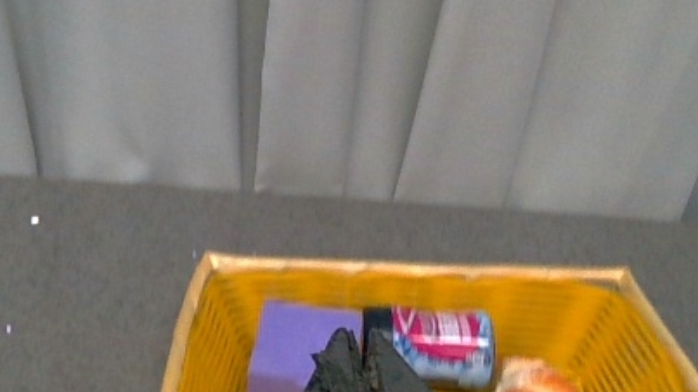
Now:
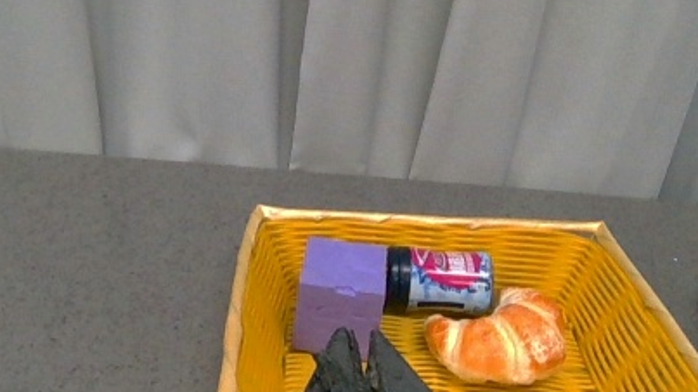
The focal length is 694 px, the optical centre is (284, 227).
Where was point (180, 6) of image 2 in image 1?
[118, 2]
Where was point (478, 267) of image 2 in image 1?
[476, 333]
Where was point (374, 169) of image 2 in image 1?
[354, 189]
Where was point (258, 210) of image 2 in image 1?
[207, 260]
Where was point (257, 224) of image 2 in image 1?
[203, 281]
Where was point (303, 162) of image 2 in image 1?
[271, 182]
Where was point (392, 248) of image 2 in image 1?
[369, 310]
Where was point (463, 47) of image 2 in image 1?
[457, 50]
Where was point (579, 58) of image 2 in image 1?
[595, 61]
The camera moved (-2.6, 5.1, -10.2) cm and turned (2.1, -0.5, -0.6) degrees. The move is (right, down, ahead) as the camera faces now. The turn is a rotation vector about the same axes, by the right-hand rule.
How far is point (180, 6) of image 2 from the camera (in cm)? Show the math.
Same point in image 1: (118, 2)
Lens distortion: small
With the camera's turn undone = (118, 2) rotated by (-2.1, 0.5, 0.6) degrees = (128, 29)
Parallax in x = 128 - 180 = -52 px
Pixels from centre = 128 - 284 = -156 px
Depth = (focal length * move right - pixels from centre * move ahead) / parallax = (694 * (-2.6) - (-156) * (-10.2)) / (-52) = (-1804.4 - 1591.2) / (-52) = -3395.6 / (-52) = 65.3 cm
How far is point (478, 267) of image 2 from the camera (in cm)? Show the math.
Same point in image 1: (476, 333)
Lens distortion: small
With the camera's turn undone = (476, 333) rotated by (-2.1, 0.5, 0.6) degrees = (483, 362)
Parallax in y = 362 - 267 = 95 px
Pixels from centre = 362 - 227 = 135 px
Depth = (focal length * move down - pixels from centre * move ahead) / parallax = (694 * 5.1 - 135 * (-10.2)) / 95 = (3539.4 - (-1377)) / 95 = 4916.4 / 95 = 51.8 cm
